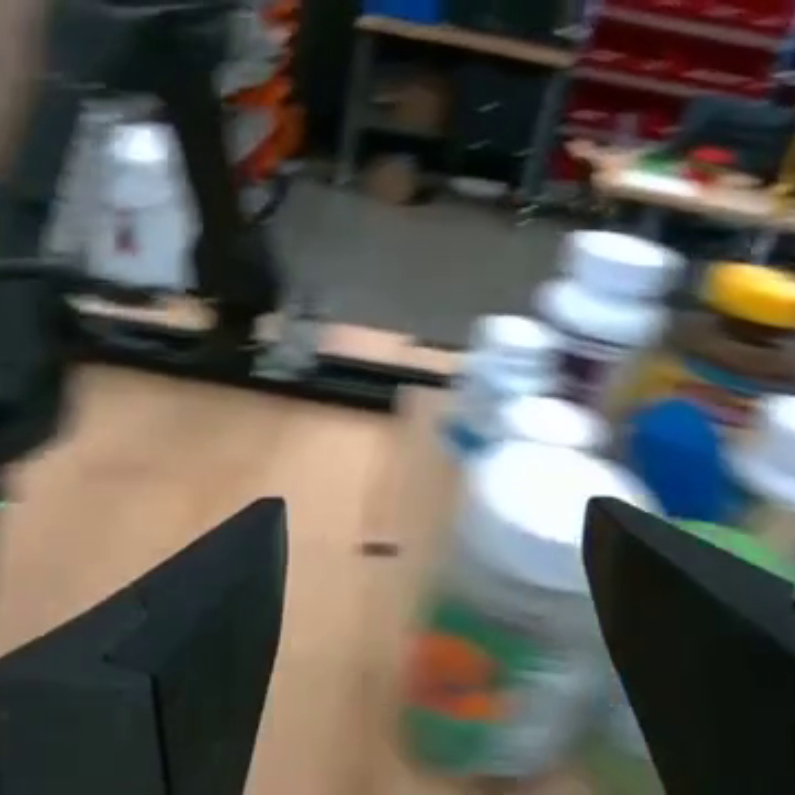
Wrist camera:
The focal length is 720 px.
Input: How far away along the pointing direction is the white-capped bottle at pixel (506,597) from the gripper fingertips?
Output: Around 8 cm forward.
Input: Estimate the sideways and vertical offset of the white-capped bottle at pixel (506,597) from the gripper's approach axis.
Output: It's 3 cm to the right and 7 cm down in the gripper's frame.
